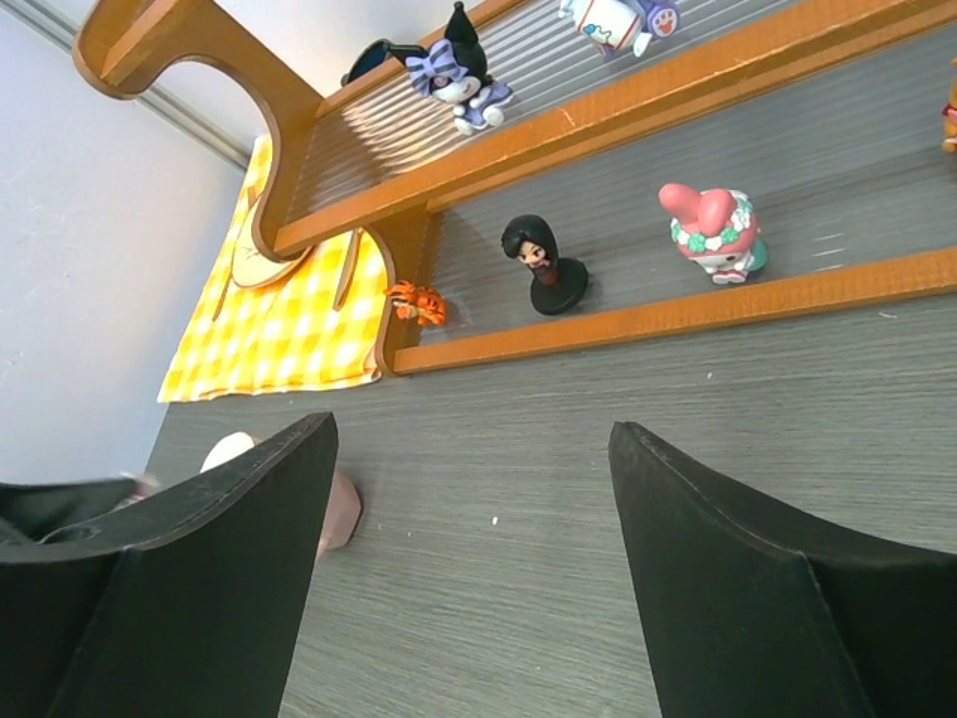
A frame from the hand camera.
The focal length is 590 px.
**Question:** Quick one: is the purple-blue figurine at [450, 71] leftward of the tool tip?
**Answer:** Yes

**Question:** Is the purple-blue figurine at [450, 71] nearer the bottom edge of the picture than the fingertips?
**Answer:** No

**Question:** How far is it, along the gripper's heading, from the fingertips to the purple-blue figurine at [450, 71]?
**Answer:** Around 208 mm

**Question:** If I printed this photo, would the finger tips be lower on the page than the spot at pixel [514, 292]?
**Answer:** Yes

